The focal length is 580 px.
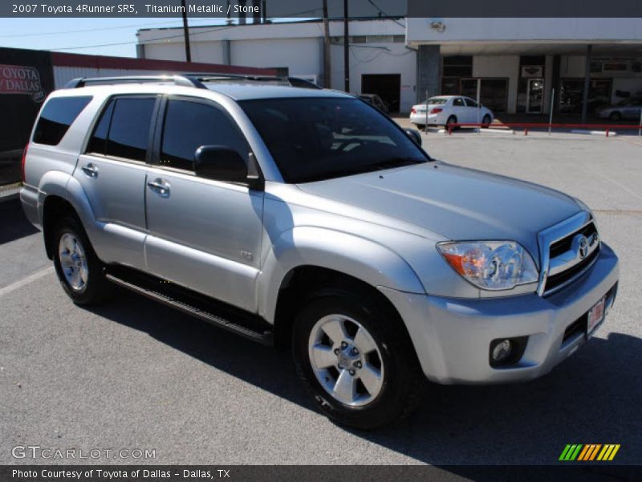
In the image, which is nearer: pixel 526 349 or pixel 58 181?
pixel 526 349

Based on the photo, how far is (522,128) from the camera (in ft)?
86.2

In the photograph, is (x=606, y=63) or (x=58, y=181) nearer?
(x=58, y=181)

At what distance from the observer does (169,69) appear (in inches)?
885

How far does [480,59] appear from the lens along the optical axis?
3809 cm

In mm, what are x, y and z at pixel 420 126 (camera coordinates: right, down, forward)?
(4610, -5277, 26578)

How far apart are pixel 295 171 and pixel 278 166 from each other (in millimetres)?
106

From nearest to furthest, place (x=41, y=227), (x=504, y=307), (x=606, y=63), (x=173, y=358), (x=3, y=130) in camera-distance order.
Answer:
(x=504, y=307)
(x=173, y=358)
(x=41, y=227)
(x=3, y=130)
(x=606, y=63)

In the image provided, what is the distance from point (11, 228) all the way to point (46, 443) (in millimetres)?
5875

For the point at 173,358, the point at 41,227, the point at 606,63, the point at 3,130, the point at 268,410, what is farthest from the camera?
the point at 606,63

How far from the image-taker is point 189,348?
13.7ft

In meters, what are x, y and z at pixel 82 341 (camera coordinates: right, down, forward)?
(-1.78, 0.74, 4.29)

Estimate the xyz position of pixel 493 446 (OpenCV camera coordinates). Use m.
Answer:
(0.89, 1.06, 2.98)

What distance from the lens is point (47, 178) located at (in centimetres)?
480

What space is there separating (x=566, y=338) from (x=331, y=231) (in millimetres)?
1306

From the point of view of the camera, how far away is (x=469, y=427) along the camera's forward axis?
3148 millimetres

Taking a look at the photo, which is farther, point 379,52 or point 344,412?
point 379,52

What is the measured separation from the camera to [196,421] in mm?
3234

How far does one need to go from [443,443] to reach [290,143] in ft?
6.43

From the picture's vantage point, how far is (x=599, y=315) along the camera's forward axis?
322cm

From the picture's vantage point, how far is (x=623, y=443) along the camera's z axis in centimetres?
296

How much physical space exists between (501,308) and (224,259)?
1.67 meters

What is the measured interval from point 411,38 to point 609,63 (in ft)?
60.1
